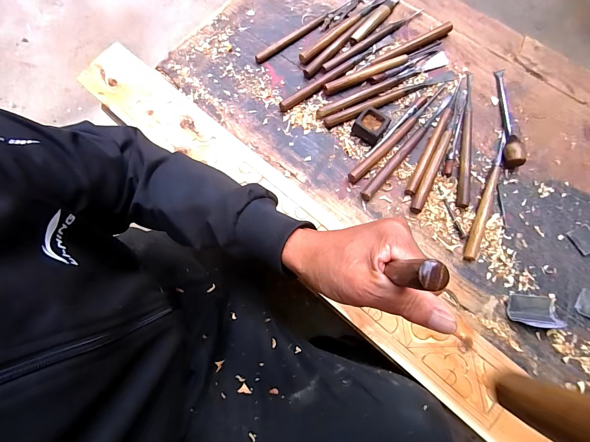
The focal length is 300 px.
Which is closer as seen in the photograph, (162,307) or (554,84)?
(162,307)

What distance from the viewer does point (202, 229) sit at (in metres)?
0.302

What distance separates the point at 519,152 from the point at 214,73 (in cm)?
53.0

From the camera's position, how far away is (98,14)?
119.5 centimetres

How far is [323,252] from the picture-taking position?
0.247 m

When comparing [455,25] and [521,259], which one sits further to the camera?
[455,25]

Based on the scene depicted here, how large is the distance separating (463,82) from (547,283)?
355mm

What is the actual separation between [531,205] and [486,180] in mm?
75

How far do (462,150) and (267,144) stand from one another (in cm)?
32.2

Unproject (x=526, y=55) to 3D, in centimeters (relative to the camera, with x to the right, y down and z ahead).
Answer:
(41.8, -29.9, 55.2)

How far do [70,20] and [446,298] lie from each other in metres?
1.618

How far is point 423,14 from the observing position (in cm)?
58.0

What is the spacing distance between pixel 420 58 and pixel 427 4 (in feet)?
0.434

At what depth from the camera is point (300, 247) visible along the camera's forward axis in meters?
0.264

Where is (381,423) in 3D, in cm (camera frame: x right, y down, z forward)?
(9.7, 22.8, 34.4)

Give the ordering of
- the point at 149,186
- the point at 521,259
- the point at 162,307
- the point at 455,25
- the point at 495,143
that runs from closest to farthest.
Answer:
the point at 149,186
the point at 162,307
the point at 521,259
the point at 495,143
the point at 455,25

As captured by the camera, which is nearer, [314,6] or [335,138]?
[335,138]

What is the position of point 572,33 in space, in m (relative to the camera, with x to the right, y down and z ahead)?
(1.080, -0.733, 1.192)

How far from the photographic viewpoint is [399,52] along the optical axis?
54.8 centimetres

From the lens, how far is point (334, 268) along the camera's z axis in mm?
233

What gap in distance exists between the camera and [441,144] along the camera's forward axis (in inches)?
19.43

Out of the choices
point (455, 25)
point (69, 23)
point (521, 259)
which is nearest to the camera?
point (521, 259)

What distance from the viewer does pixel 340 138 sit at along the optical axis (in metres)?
0.512
